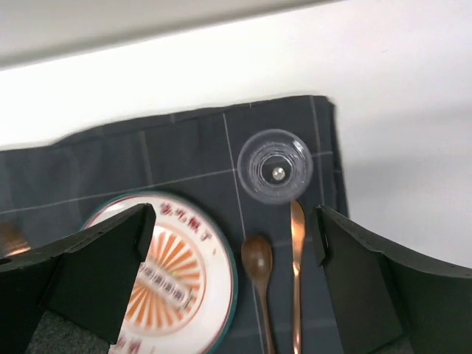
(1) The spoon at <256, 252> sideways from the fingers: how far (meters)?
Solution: right 0.020 m
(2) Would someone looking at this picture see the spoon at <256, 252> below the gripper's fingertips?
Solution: yes
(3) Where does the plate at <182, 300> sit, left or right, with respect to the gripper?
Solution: left
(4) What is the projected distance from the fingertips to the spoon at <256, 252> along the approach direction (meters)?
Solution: 0.051 m
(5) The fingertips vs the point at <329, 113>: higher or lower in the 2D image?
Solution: lower
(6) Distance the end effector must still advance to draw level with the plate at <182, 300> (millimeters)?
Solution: 18 mm
